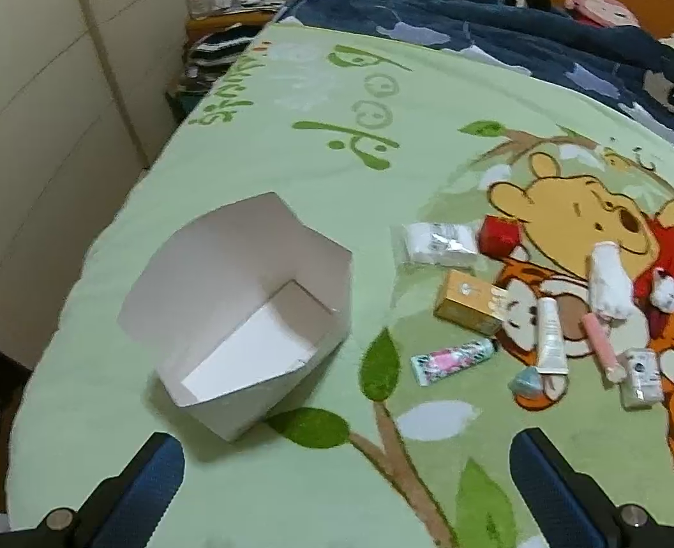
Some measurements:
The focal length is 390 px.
What's the camera's distance to point column 528, row 315? -> 48.8 centimetres.
How far does point column 478, row 423 lie from the point of view of this shot? -> 40.9 centimetres.
How far off is point column 532, row 126 from point column 226, row 448? -> 79.9 centimetres.
Can you tell how far point column 346, row 55 is from the camera? -> 84.2 centimetres.
How far away does point column 532, row 126 sit from the point where this was shot? -> 71.1 centimetres.
How far from the camera would you say point column 420, row 162 is? -> 63.4 centimetres.
the camera and point column 104, row 129 less than 200 centimetres apart? -> Yes.
